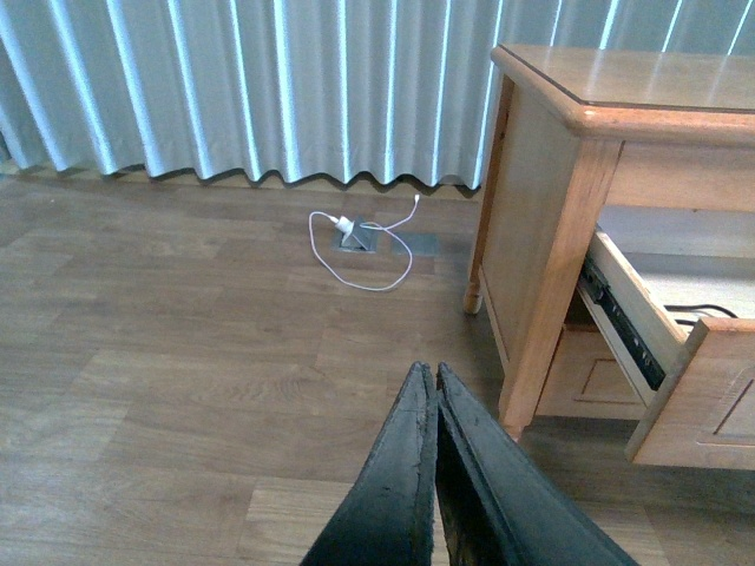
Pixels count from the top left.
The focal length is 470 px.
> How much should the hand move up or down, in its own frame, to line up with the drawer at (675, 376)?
down: 150 millimetres
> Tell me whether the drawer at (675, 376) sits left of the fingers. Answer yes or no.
no
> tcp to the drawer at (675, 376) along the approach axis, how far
179 millimetres
